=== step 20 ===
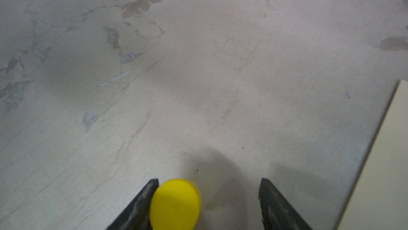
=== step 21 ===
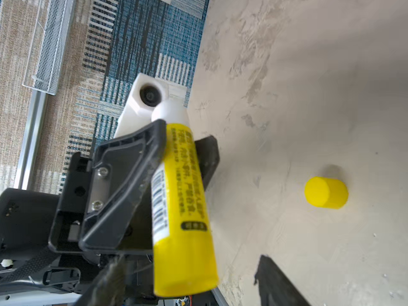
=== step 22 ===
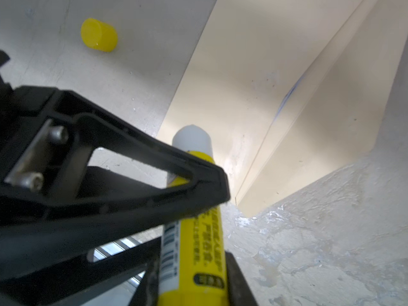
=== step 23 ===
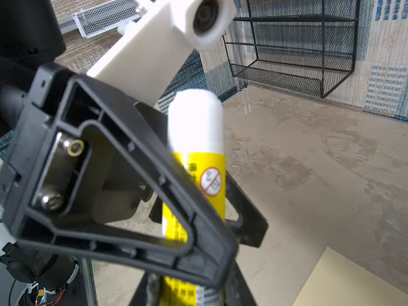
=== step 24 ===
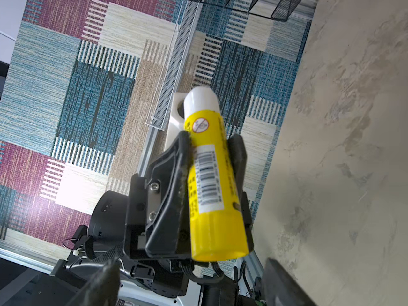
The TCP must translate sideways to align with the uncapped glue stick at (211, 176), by 1.1 centimeters to the right.
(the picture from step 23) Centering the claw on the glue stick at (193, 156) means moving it 0.2 centimeters to the right and 4.8 centimeters up.
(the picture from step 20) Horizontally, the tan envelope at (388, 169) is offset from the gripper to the right.
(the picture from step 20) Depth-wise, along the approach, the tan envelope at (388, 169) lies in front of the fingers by 1.0 centimeters.
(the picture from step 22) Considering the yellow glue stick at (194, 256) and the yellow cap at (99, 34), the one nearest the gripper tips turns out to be the yellow glue stick.
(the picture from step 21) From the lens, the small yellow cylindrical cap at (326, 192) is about 18.2 centimeters away.
